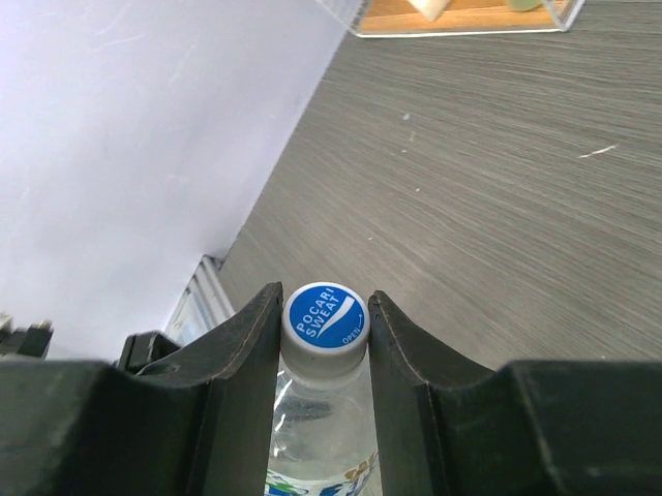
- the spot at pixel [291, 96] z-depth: 65.8 cm
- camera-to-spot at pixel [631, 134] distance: 27.8 cm
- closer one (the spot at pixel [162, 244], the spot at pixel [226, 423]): The spot at pixel [226, 423]
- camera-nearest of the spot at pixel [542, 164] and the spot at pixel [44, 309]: The spot at pixel [542, 164]
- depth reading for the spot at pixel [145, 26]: 53.0 cm
